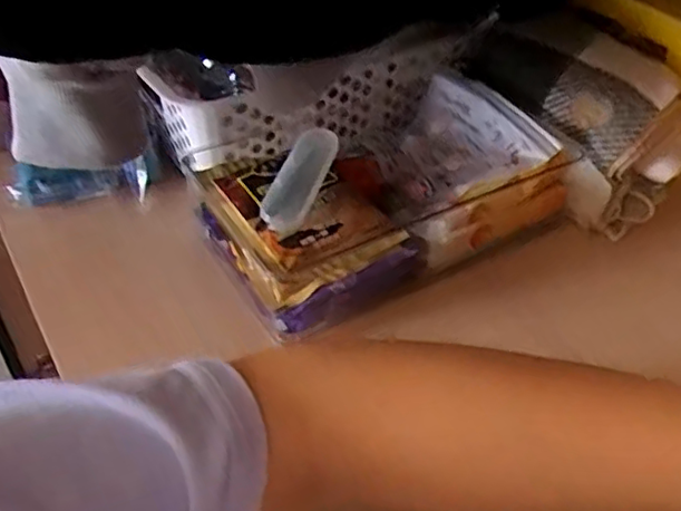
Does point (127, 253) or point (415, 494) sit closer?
point (415, 494)

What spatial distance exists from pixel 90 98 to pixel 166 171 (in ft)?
0.663

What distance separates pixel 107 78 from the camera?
34.0 cm

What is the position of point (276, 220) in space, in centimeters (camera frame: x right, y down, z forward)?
(-3.9, -2.1, 43.0)

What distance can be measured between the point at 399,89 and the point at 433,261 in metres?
0.154

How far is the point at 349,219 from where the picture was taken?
435 mm

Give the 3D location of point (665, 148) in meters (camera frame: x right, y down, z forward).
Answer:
(0.224, -0.073, 0.479)

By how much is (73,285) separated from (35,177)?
8.4 cm

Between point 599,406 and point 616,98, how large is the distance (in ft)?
0.980

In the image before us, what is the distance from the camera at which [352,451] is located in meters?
0.237

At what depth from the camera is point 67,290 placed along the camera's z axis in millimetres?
538

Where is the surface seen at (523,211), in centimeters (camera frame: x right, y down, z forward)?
(12.4, -3.0, 47.6)

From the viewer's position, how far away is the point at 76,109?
34.2 cm

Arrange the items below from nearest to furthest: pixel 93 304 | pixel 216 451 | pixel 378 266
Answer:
1. pixel 216 451
2. pixel 378 266
3. pixel 93 304

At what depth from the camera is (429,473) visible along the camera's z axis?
0.241m

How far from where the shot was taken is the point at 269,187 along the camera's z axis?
1.466 ft

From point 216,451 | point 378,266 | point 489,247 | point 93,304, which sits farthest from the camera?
point 93,304

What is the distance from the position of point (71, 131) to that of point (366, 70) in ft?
0.722

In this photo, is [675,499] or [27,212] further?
[27,212]

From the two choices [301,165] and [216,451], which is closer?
[216,451]

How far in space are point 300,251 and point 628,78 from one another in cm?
26.2

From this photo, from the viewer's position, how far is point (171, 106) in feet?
1.553

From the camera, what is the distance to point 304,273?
16.13 inches
